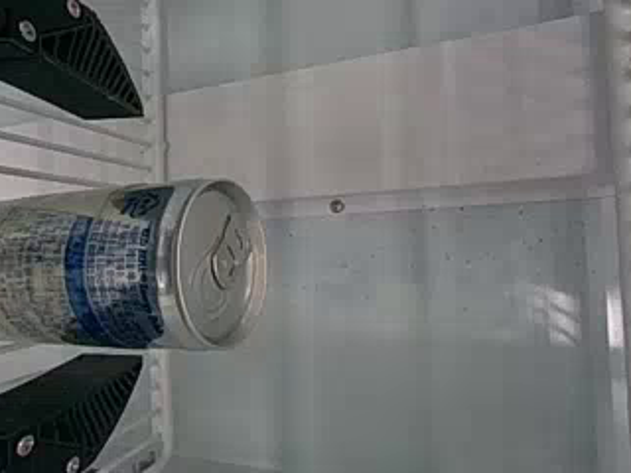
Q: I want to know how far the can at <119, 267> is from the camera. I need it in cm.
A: 11.1 centimeters
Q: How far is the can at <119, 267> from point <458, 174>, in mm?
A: 194 millimeters
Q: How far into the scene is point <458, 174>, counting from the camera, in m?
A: 0.246 meters
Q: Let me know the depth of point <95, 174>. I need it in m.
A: 0.312 meters
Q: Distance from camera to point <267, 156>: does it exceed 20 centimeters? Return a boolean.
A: True
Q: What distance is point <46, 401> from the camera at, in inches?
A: 4.7 inches
